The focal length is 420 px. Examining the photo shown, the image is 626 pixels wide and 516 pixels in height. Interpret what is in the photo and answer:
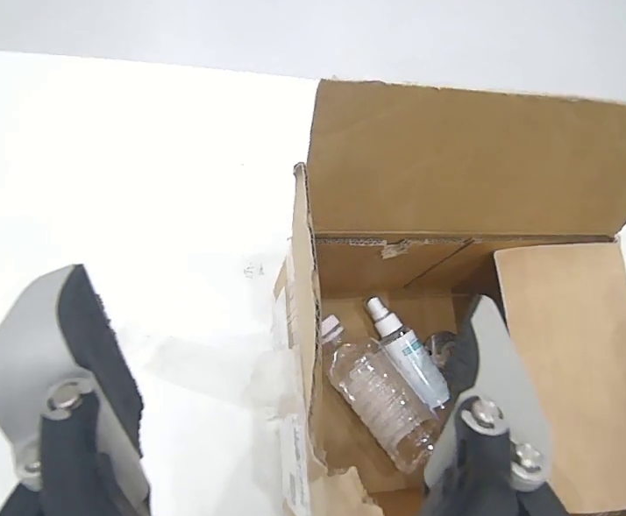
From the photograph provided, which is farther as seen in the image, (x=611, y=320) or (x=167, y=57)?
(x=167, y=57)

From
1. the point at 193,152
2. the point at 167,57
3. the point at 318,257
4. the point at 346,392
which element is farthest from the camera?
the point at 167,57

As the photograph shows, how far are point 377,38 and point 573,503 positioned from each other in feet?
4.869

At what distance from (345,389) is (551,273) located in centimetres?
22.6

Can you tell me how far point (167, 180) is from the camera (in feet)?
1.632

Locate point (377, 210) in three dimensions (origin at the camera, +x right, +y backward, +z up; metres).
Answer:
(0.051, -0.339, 0.037)

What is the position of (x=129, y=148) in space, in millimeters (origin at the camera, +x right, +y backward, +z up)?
(-222, -499, 133)

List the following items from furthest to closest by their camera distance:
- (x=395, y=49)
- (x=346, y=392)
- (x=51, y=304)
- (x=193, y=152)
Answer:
1. (x=395, y=49)
2. (x=193, y=152)
3. (x=346, y=392)
4. (x=51, y=304)

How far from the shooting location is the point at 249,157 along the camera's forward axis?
0.529 m

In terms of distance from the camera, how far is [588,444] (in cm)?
33.6

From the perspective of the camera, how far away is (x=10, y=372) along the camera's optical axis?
0.266 feet

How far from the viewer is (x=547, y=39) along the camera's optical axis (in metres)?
1.660

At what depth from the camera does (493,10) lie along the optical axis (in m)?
1.643

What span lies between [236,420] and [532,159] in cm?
36.1

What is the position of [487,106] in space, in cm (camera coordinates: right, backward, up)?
(11.5, -28.9, 10.0)

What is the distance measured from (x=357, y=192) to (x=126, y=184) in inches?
11.89

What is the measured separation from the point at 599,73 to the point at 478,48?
1.704 ft

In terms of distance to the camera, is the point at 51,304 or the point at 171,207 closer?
the point at 51,304

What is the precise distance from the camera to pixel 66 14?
1.234 m

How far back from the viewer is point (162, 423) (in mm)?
410

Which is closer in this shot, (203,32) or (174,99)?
(174,99)

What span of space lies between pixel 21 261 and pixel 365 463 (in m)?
0.433

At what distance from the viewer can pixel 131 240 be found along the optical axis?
0.465 m
